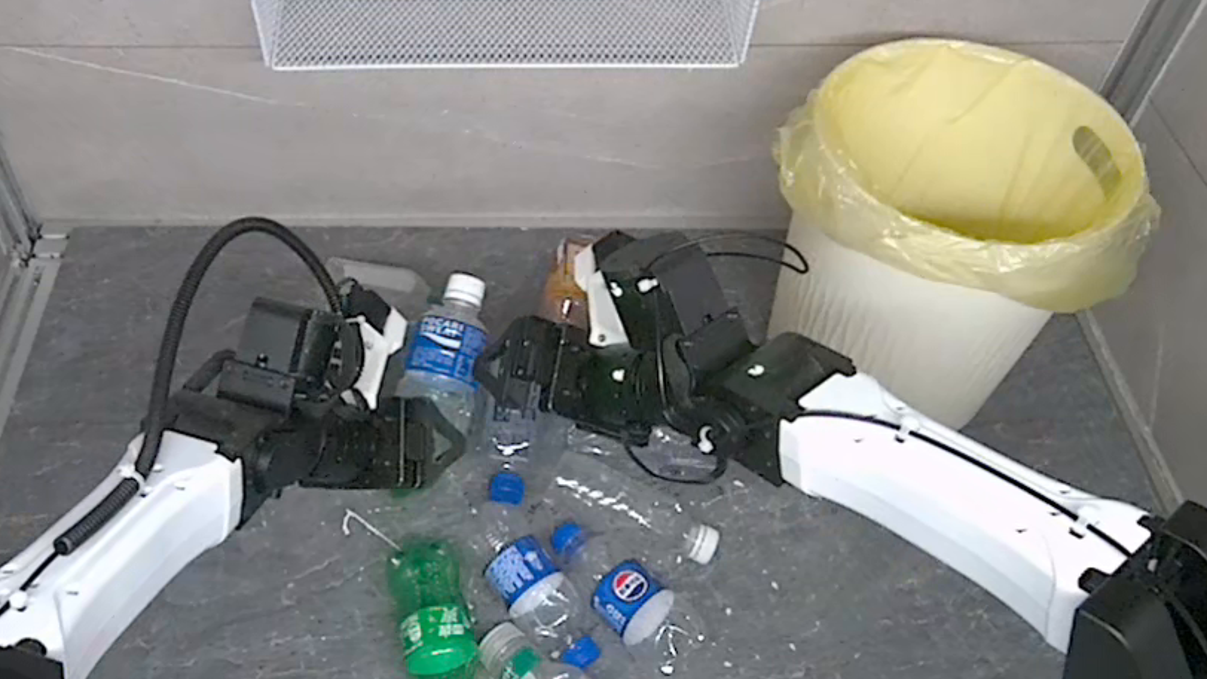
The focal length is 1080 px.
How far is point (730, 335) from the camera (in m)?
0.678
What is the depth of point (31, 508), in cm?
100.5
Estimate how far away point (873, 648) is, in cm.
92.7
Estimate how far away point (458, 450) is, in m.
0.853
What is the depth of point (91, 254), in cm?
121.5
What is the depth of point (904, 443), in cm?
56.4
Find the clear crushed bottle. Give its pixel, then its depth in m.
(630, 510), 0.947 m
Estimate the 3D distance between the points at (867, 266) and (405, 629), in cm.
47.3
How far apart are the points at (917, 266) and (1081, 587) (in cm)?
39.5
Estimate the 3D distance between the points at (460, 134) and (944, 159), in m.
0.492
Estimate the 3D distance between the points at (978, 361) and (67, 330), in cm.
89.5
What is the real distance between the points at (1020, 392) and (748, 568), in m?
0.359
